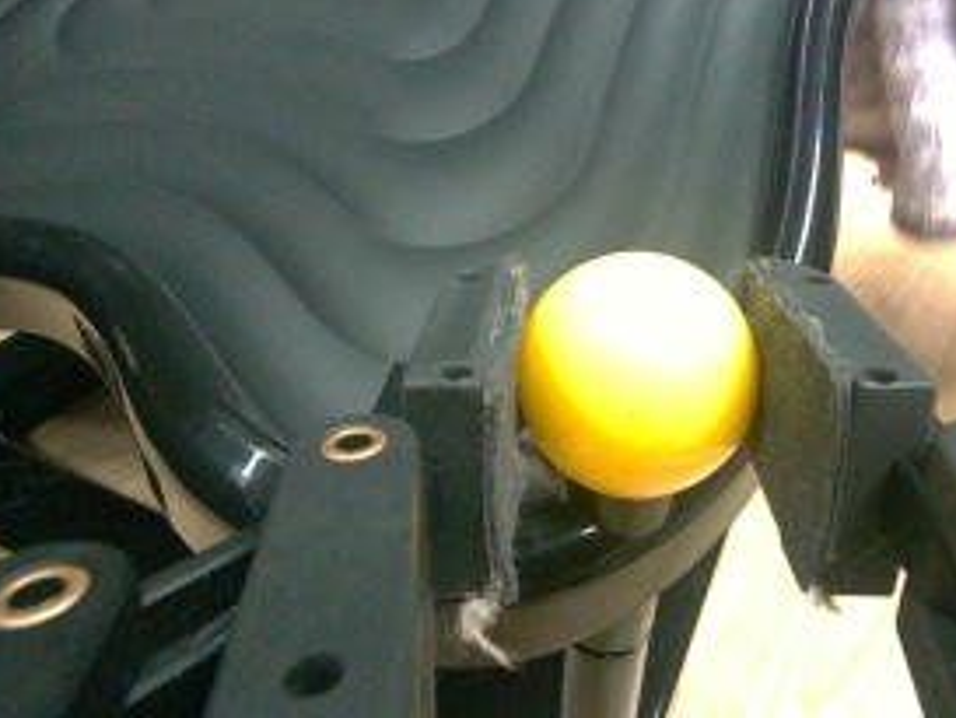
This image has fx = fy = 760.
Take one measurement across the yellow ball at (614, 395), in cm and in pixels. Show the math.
Actual size ≈ 3.1 cm
Edge pixels: (546, 460), (724, 292)
Size in pixels = √((724 - 546)² + (460 - 292)²) = 245 px
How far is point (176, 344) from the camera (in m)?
0.128
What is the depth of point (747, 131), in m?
0.176
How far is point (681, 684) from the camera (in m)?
0.195
